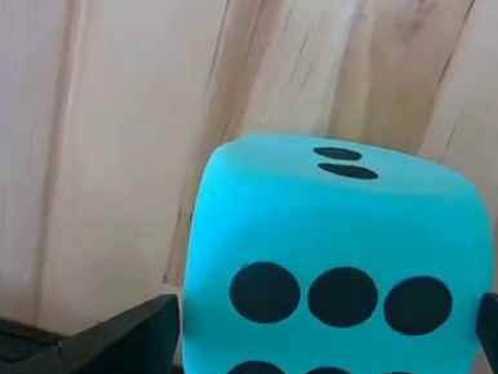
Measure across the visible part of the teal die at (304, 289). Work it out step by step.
Actual size ≈ 7.1 cm
Opposite edges: (186, 274), (476, 313)
Size in pixels = sqrt((476 - 186)^2 + (313 - 274)^2) = 293 px
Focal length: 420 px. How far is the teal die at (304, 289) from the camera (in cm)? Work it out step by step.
Depth = focal length * actual size / size in pixels = 420 * 7.1 / 293 = 10.2 cm
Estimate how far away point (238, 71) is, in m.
0.157
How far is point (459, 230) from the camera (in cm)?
9.7
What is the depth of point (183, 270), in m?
0.189
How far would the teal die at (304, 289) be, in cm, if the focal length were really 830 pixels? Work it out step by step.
Depth = focal length * actual size / size in pixels = 830 * 7.1 / 293 = 20.1 cm
